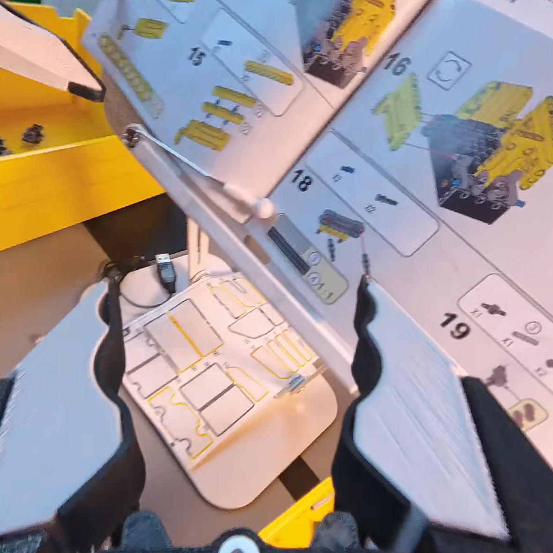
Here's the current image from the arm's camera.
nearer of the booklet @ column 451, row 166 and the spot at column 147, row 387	booklet @ column 451, row 166
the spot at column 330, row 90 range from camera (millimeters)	181
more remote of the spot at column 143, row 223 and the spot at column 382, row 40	spot at column 143, row 223
